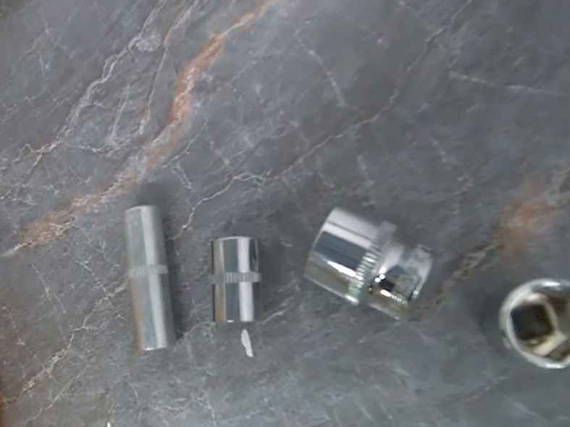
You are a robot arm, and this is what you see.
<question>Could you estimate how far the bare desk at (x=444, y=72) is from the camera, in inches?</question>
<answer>6.7in.</answer>
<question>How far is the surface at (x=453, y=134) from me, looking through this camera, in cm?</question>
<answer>16.7cm.</answer>
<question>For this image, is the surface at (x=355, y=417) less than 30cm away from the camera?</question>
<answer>Yes.</answer>
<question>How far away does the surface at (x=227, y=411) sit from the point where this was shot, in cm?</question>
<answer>16.3cm.</answer>
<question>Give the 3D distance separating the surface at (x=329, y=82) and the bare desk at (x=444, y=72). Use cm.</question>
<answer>3.2cm.</answer>
